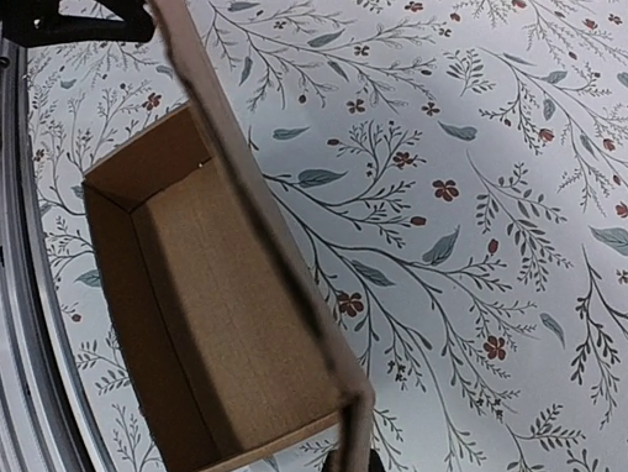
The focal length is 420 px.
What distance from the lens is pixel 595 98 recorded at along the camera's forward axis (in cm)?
27.4

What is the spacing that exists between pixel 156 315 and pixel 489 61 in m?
0.308

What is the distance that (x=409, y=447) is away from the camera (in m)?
0.204

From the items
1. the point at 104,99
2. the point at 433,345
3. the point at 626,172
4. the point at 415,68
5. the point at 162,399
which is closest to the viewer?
the point at 162,399

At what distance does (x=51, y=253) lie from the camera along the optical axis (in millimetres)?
294

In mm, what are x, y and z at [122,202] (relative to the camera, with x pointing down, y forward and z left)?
(-22, 250, 122)

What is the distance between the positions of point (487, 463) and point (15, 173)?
1.502ft

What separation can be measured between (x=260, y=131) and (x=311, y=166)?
0.171 feet

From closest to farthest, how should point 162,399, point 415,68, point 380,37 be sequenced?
1. point 162,399
2. point 415,68
3. point 380,37

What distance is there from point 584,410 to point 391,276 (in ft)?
0.469

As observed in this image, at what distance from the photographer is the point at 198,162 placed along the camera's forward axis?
256 mm

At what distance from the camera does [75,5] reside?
0.459 metres

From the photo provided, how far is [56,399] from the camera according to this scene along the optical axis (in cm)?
24.9

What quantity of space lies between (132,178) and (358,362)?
17.2 centimetres

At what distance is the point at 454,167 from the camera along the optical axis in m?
0.267

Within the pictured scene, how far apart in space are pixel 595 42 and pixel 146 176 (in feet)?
1.283

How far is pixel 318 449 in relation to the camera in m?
0.212

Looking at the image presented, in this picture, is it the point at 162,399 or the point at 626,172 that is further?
the point at 626,172

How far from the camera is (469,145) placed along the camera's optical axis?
0.272m

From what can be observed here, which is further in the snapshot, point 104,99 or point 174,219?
point 104,99

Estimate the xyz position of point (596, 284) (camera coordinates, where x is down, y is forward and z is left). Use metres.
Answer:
(0.030, 0.220, -0.175)

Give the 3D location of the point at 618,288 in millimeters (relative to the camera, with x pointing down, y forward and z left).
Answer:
(32, 216, -192)

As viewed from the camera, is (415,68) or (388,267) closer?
(388,267)
